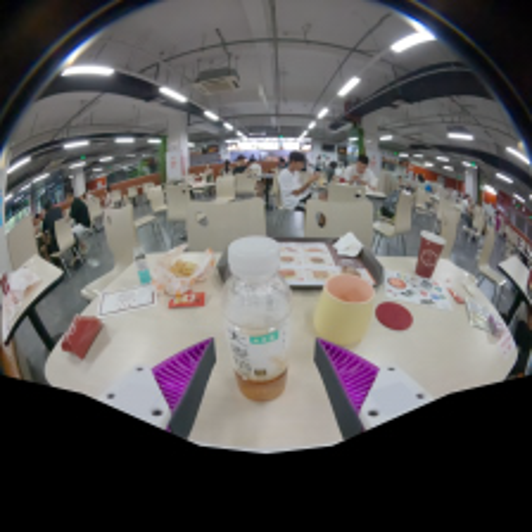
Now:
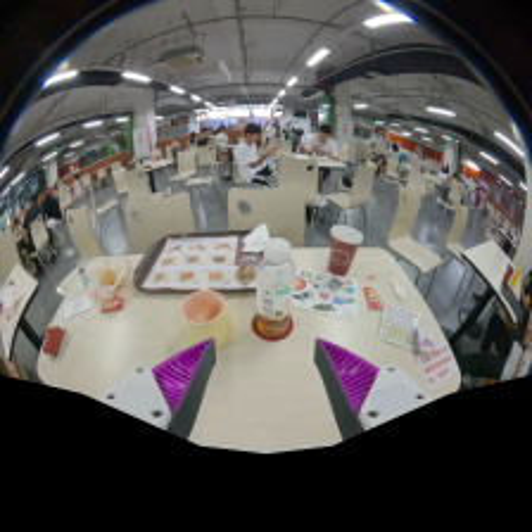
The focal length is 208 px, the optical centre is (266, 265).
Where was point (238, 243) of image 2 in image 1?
[329, 248]
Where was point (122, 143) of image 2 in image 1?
[152, 167]
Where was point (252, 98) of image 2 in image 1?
[283, 130]
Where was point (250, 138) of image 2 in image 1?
[294, 166]
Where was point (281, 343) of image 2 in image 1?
[407, 331]
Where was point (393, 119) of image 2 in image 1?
[416, 150]
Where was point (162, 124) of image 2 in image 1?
[194, 151]
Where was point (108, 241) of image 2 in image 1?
hidden
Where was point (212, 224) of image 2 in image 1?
hidden
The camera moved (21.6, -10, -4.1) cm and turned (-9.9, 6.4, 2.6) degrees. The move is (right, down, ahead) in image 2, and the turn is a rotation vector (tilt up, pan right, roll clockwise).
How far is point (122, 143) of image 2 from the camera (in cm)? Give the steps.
Match in image 1: (152, 167)
Lens distortion: too large to triangulate
Depth by eye: about 493.9 cm
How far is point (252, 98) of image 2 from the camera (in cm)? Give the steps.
Match in image 1: (283, 130)
Lens distortion: too large to triangulate
Depth by eye: about 559.2 cm
